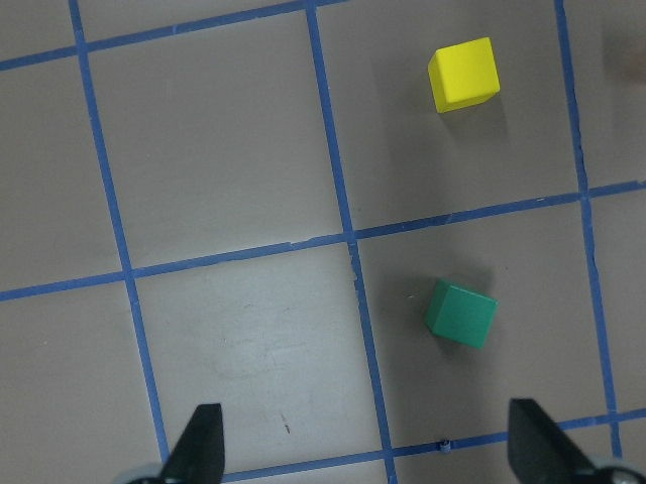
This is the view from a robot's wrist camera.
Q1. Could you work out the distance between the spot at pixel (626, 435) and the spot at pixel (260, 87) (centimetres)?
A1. Approx. 52 cm

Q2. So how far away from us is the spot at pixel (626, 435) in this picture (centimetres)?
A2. Approx. 49 cm

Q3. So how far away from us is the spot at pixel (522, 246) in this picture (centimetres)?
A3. Approx. 48 cm

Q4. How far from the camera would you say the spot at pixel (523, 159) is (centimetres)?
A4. Approx. 47 cm

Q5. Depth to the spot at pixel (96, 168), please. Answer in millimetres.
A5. Approx. 485 mm

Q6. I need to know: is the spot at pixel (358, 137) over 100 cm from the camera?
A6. No

